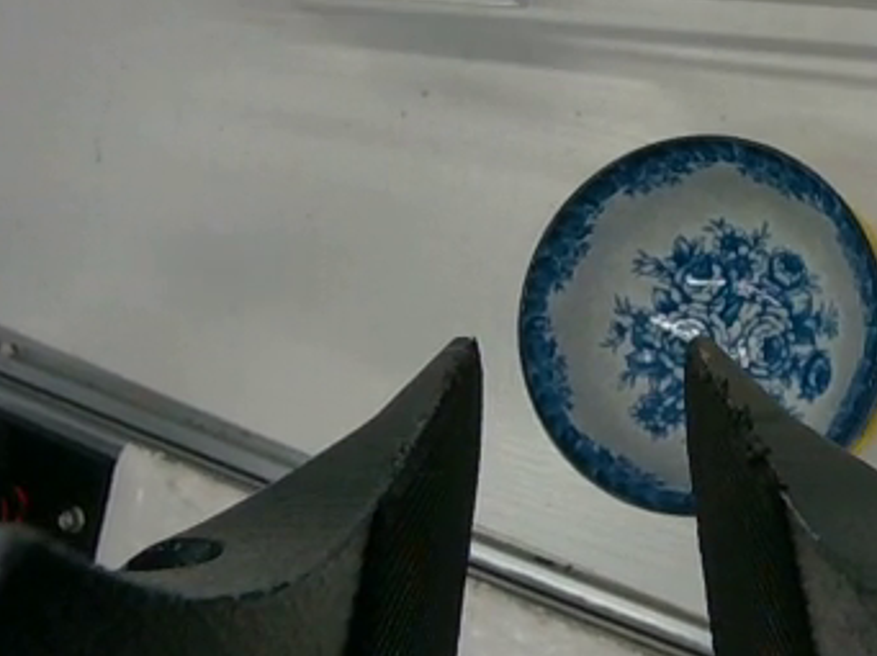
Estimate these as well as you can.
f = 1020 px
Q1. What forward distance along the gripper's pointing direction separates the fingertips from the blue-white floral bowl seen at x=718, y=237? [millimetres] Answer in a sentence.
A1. The axial distance from the jaws to the blue-white floral bowl seen at x=718, y=237 is 137 millimeters.

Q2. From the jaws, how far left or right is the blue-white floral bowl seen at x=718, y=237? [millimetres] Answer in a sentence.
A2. The side offset from the fingertips to the blue-white floral bowl seen at x=718, y=237 works out to 45 millimeters to the right.

